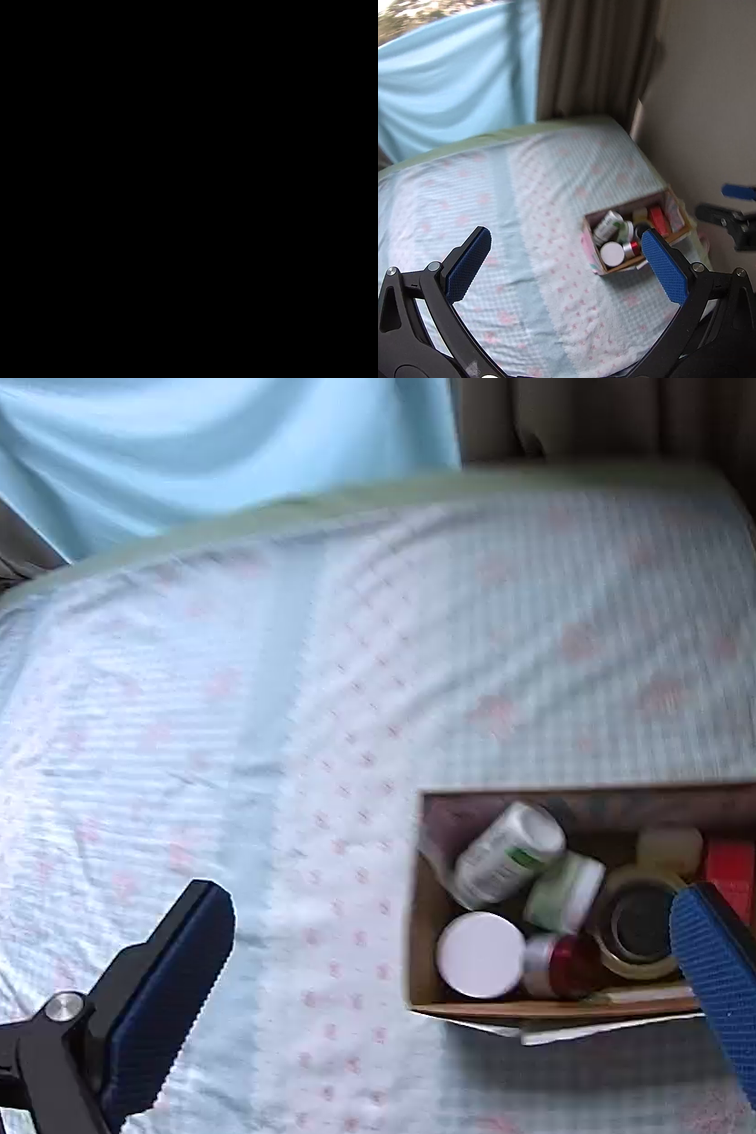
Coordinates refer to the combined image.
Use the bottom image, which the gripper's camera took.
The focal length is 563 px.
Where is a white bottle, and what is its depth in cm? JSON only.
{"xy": [506, 853], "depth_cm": 40.6}
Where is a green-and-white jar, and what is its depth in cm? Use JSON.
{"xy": [565, 892], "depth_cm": 40.7}
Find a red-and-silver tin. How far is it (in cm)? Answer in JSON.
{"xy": [561, 964], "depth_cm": 37.4}
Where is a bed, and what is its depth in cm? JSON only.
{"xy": [265, 705], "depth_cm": 62.5}
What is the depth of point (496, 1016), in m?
0.34
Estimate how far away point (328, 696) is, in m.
0.61
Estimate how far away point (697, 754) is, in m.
0.50
